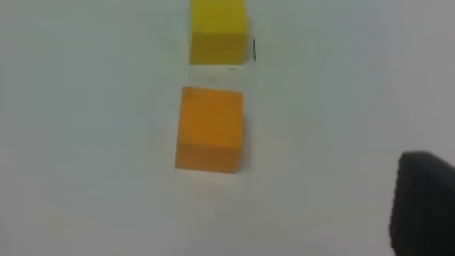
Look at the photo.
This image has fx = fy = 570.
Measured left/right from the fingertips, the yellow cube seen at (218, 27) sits 4cm to the right.
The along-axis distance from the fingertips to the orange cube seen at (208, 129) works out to 21cm.
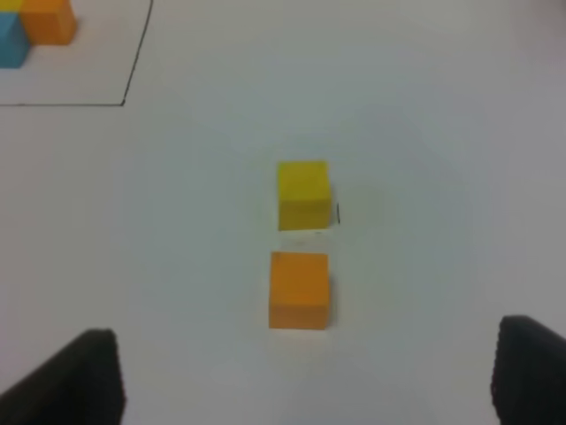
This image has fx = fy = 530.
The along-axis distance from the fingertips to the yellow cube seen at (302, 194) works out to 28cm.
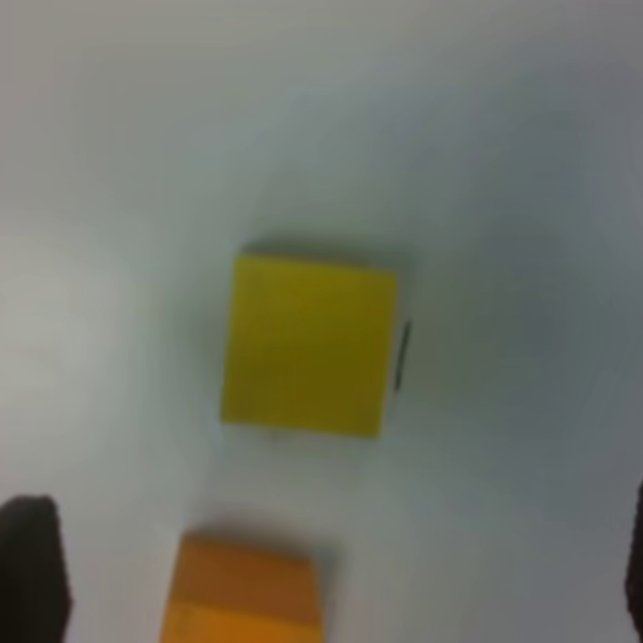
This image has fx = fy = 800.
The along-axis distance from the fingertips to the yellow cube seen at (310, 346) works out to 8cm.
